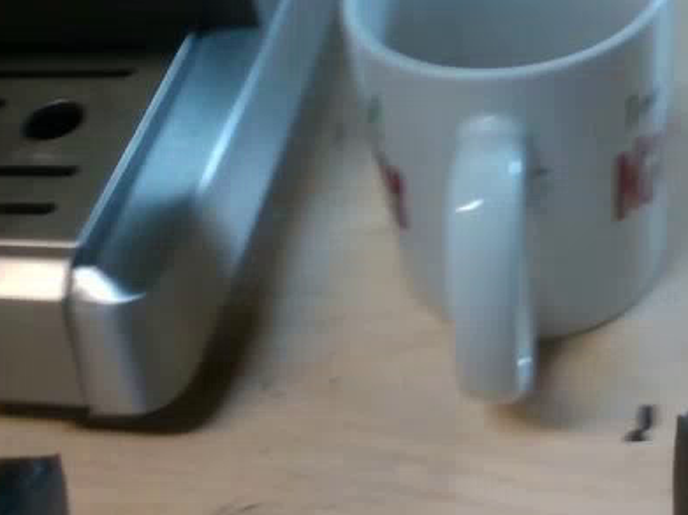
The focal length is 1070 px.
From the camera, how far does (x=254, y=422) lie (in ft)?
1.005

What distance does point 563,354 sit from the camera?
1.002 feet

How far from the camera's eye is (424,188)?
11.07 inches

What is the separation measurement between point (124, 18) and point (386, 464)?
0.581 feet

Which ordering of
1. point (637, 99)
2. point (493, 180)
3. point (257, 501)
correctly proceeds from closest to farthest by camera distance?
1. point (493, 180)
2. point (637, 99)
3. point (257, 501)

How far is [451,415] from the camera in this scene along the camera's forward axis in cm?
29.7

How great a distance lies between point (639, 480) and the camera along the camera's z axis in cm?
27.2

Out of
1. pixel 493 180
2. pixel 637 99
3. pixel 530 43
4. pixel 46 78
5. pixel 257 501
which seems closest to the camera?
pixel 493 180

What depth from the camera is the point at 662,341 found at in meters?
0.303

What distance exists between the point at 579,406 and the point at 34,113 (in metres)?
0.185

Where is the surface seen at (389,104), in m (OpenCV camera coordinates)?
(0.011, -0.038, 0.269)

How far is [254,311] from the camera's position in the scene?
33.8cm

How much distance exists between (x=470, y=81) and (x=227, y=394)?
122 millimetres

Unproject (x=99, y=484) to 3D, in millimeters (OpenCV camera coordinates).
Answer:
(-68, 63, 300)

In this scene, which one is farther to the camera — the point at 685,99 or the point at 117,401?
the point at 685,99

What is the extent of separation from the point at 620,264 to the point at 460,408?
0.196 feet

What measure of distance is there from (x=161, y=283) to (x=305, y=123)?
136mm

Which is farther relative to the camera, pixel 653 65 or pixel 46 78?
pixel 46 78

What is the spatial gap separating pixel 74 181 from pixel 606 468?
0.539 ft

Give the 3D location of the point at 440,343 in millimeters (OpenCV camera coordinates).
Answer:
(29, 25, 316)

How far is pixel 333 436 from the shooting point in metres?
0.298

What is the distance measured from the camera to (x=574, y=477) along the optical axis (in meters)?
0.276

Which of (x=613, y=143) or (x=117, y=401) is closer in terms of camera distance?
(x=613, y=143)
